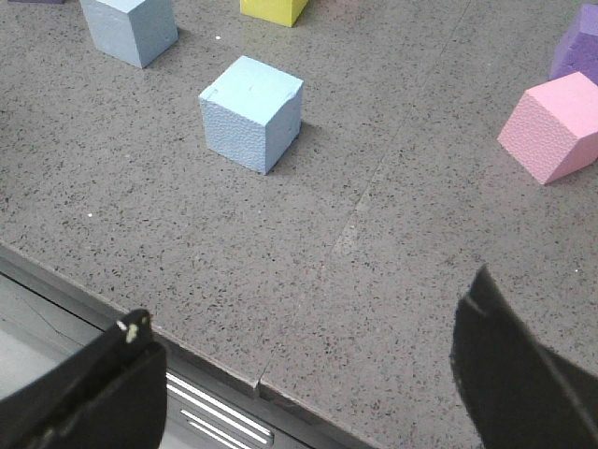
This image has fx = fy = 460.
Q: how far the pebbled block located at (251, 113) from the smooth block located at (131, 28)
A: approximately 16.6 centimeters
Q: Compared to 19 centimeters, is the pebbled block located at (251, 113) wider? Reply YES or NO.
A: NO
Q: the smooth block located at (131, 28) or the pebbled block located at (251, 113) nearer to camera
A: the pebbled block
